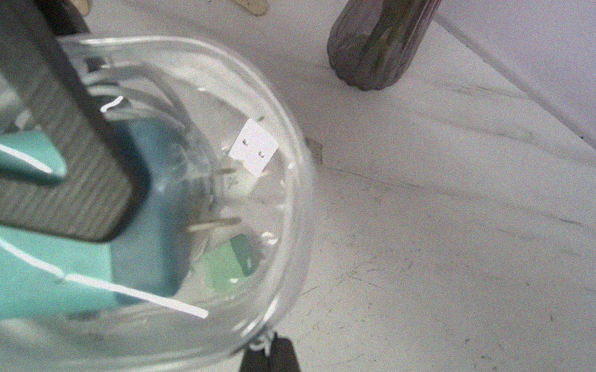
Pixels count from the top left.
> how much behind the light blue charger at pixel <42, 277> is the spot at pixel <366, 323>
About 28.8cm.
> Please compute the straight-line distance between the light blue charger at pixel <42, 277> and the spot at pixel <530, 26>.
About 57.2cm.
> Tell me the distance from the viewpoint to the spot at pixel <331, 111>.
About 42.7cm.
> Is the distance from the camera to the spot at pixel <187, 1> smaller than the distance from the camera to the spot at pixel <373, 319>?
No.
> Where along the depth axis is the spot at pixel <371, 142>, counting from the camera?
About 42.6cm.
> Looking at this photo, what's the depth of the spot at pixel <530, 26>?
About 47.0cm.
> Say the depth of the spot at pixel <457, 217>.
About 42.1cm.
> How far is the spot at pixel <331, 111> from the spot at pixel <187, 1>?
About 23.1cm.
